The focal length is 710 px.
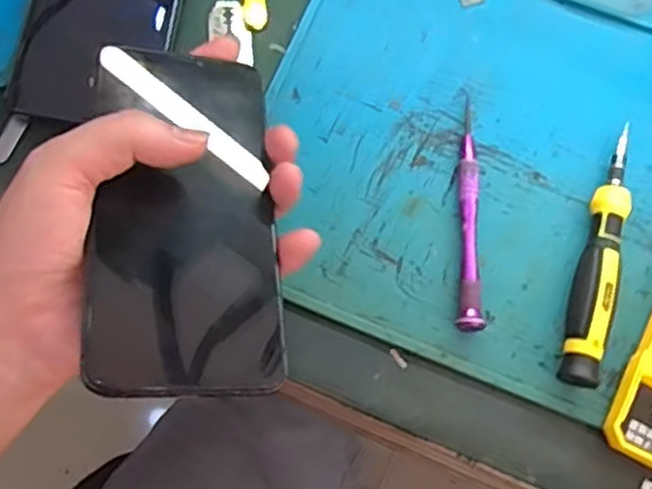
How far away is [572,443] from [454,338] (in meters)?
0.069

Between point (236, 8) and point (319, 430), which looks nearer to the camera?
point (236, 8)

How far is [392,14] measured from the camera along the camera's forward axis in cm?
38.2

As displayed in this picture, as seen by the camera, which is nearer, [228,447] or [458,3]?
[458,3]

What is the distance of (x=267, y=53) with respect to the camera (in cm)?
38.0

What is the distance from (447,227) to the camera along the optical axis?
34.8 centimetres

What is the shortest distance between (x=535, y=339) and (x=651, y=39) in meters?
0.175

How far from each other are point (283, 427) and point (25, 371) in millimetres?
290

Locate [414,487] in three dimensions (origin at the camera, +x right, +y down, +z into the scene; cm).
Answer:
(12.9, 35.3, 103.9)

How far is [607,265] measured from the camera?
32.6 cm

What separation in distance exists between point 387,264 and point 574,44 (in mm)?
157

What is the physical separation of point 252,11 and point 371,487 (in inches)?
32.17

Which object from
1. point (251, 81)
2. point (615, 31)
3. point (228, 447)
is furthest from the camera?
point (228, 447)

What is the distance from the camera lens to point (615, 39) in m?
0.377

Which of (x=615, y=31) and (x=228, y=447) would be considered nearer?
(x=615, y=31)

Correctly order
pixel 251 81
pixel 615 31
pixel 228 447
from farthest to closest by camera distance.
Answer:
1. pixel 228 447
2. pixel 615 31
3. pixel 251 81

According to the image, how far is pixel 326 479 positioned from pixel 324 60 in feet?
1.144

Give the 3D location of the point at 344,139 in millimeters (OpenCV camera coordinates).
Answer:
(9, -53, 361)

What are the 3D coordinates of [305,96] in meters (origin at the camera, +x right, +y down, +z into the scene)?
(-0.010, -0.076, 0.366)

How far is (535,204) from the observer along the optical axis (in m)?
0.354

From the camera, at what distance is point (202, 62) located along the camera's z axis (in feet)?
1.069

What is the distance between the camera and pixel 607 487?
1.042ft

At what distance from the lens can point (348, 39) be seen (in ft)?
1.239
